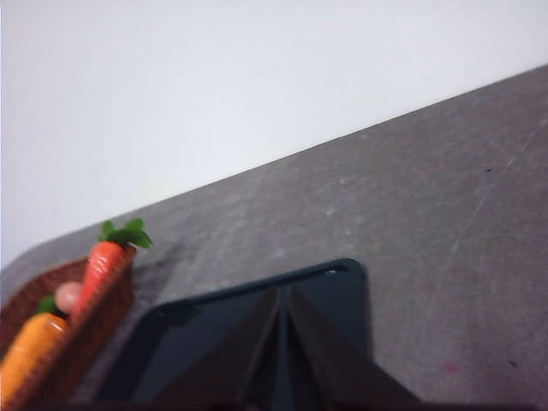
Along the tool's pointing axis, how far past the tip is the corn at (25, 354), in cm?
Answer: 21.4 cm
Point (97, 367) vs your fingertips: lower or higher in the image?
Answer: lower
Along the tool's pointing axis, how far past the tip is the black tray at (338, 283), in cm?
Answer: 20.9 cm
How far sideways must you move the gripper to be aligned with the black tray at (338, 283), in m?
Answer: right by 0.054 m
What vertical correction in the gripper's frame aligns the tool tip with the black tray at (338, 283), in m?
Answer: down by 0.130 m
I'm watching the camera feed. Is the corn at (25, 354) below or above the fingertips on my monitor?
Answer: below
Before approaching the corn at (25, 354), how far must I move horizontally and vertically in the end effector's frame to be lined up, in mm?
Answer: left by 266 mm / down by 219 mm
